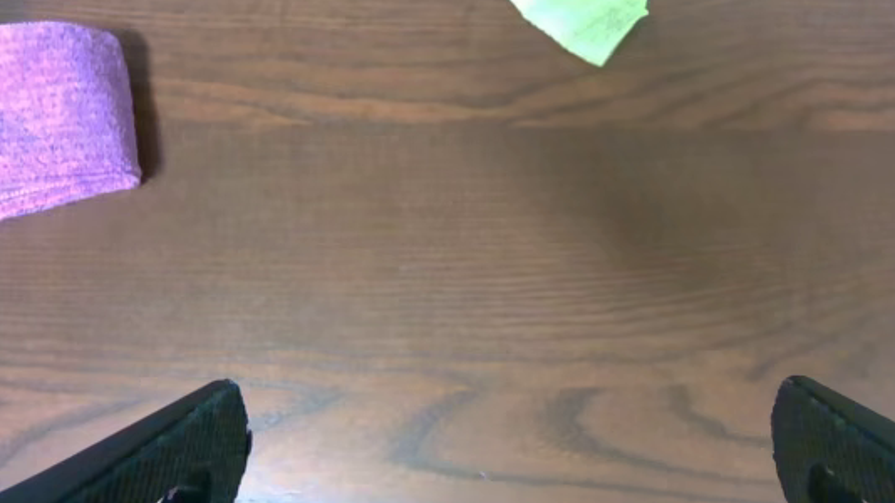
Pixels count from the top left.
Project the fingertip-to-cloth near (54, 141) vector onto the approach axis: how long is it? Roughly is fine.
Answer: 24 cm
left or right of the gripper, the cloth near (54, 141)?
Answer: Left
